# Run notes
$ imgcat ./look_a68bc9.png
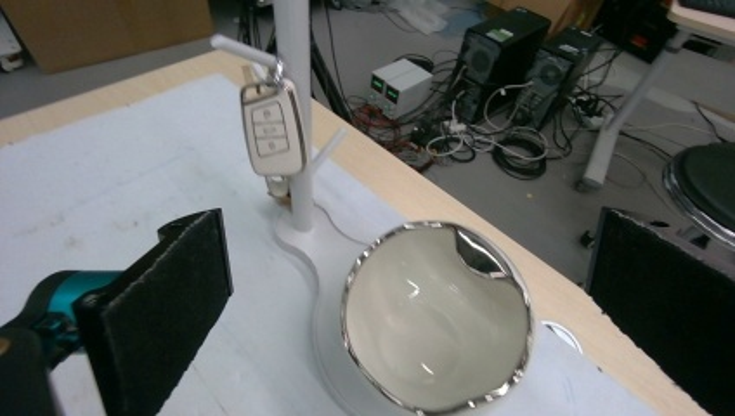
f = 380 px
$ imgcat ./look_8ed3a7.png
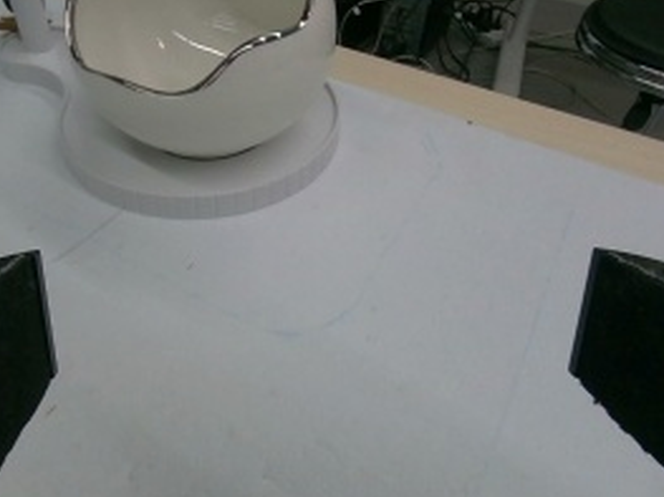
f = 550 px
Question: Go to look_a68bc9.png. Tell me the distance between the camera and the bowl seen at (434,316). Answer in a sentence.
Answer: I'd say 31.1 centimeters.

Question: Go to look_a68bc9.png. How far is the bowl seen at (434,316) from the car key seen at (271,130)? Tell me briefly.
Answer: Looks like 19.4 centimeters.

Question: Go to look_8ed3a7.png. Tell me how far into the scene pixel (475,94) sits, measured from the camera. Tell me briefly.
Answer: Maybe 39.9 centimeters.

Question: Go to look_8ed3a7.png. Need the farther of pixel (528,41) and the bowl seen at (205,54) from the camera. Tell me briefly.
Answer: Pixel (528,41), by depth.

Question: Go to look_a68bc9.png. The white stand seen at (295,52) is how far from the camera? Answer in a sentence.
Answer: The depth is 23.0 centimeters.

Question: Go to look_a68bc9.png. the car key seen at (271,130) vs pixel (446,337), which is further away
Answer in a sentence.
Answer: Pixel (446,337) is the farther one.

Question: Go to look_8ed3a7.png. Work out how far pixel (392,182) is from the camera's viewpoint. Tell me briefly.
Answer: About 30.9 centimeters.

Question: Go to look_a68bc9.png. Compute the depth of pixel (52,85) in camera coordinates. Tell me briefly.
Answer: 145.3 centimeters from the camera.

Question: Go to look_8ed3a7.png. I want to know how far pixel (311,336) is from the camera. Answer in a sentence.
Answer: Its depth is about 23.2 centimeters.

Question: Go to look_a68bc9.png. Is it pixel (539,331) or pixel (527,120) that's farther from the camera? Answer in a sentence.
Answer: It's pixel (527,120).

